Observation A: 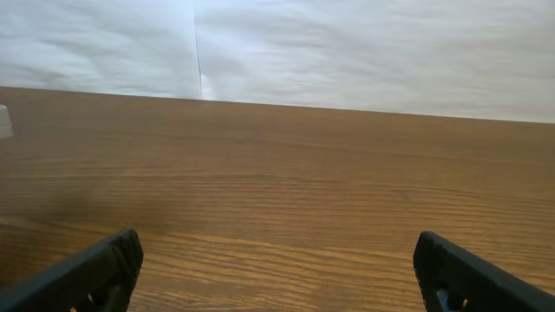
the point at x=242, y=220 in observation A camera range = 13.4 inches.
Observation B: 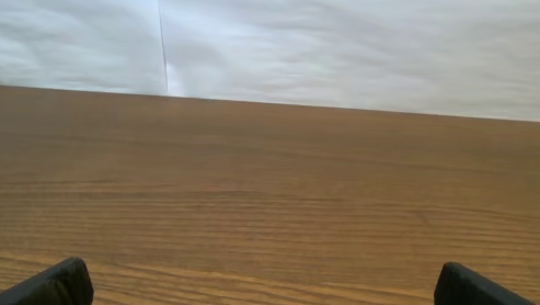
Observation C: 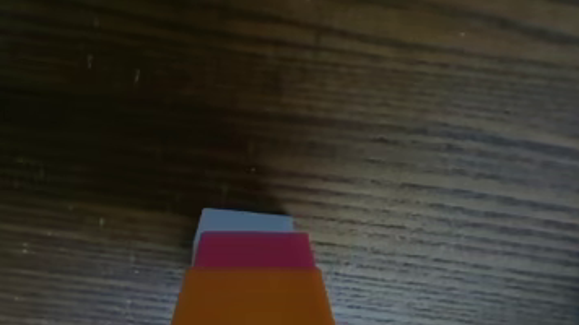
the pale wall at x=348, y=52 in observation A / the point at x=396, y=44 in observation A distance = 3.6 inches.
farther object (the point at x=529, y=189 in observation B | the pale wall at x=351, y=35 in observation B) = The pale wall at x=351, y=35 in observation B.
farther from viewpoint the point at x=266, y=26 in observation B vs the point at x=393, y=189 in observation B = The point at x=266, y=26 in observation B.
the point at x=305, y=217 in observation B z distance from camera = 14.9 inches.
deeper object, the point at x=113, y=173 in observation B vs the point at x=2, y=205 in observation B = The point at x=113, y=173 in observation B.
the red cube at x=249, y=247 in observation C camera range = 4.5 inches.
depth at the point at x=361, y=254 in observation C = 6.1 inches.
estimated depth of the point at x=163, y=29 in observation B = 23.4 inches.
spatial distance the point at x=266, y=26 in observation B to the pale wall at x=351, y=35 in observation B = 5.3 inches.
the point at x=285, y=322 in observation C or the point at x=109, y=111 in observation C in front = The point at x=285, y=322 in observation C.
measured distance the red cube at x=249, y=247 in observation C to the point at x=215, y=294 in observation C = 0.9 inches.
